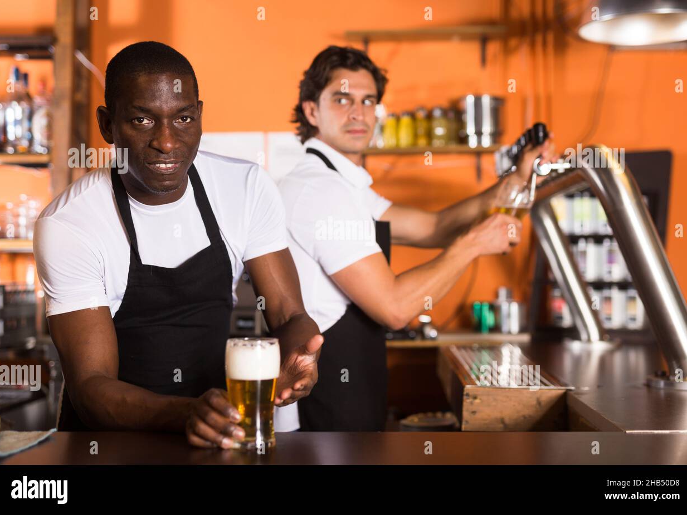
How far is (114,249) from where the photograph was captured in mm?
1345

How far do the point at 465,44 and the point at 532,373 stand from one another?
2.35 meters

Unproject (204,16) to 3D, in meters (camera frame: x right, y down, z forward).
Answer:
(-0.71, -1.22, 3.72)

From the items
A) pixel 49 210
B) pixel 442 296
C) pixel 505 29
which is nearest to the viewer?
pixel 49 210

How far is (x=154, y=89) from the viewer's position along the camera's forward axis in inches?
48.6

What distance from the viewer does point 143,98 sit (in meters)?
1.23

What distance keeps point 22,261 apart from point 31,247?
32 cm

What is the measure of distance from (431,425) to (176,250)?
96cm

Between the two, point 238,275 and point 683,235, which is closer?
point 238,275

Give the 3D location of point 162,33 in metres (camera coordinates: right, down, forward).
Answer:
(-0.92, -1.14, 3.74)

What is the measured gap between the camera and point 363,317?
5.75 feet

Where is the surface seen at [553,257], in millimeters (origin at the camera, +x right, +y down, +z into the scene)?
(707, 0, 2469)

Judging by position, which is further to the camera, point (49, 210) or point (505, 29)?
point (505, 29)

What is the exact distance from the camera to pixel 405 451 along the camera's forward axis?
2.97ft

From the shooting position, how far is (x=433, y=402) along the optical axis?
11.8ft

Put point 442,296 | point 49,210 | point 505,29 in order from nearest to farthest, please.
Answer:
point 49,210 → point 442,296 → point 505,29

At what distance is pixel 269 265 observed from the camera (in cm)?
144

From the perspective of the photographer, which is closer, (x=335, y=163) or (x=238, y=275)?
(x=238, y=275)

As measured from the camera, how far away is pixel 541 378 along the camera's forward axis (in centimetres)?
165

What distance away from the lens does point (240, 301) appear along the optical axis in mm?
3185

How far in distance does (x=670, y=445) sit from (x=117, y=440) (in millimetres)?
719

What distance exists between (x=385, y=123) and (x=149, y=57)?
2344 mm

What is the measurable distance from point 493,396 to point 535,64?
8.29 feet
